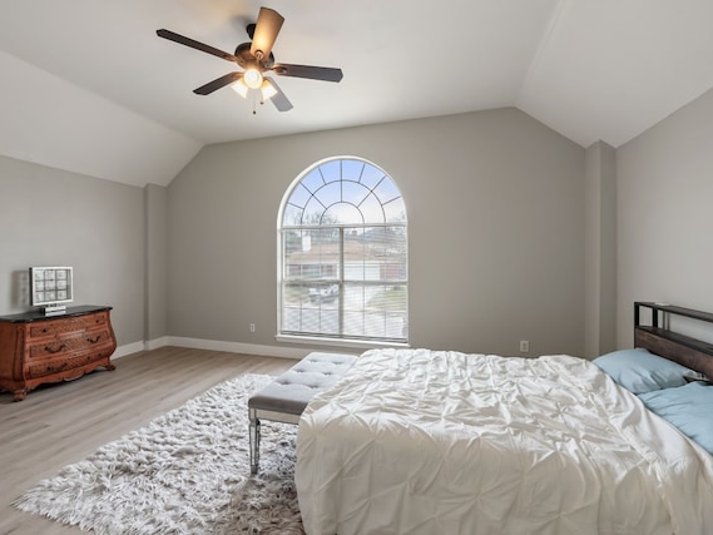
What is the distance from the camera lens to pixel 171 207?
17.0 ft

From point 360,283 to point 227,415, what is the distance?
2237 mm

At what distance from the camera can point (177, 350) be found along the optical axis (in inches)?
195

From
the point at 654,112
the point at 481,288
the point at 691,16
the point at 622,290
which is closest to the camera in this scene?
the point at 691,16

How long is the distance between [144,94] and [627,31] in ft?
13.2

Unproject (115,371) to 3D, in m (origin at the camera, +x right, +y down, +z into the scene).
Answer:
(-2.85, 1.23, 4.02)

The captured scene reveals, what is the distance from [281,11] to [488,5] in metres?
1.38

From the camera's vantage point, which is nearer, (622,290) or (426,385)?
(426,385)

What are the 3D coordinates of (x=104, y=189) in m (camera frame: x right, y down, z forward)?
(-3.31, -1.02, 4.45)

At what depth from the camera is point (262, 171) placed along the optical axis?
15.5 ft

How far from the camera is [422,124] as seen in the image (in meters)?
4.12

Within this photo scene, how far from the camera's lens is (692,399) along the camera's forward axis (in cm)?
175

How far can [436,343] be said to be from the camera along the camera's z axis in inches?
161

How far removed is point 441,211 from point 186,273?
3.75 meters

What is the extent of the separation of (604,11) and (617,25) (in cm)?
13

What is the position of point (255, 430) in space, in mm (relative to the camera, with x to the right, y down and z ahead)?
(-628, 1004, 2121)

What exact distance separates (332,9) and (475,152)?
7.43 ft

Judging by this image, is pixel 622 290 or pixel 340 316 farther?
pixel 340 316

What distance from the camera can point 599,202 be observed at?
344cm

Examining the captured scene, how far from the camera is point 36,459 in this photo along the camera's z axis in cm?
225

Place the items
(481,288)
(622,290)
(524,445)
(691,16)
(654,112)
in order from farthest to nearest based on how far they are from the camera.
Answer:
(481,288)
(622,290)
(654,112)
(691,16)
(524,445)

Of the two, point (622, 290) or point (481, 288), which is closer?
point (622, 290)

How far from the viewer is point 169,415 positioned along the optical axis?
286 centimetres
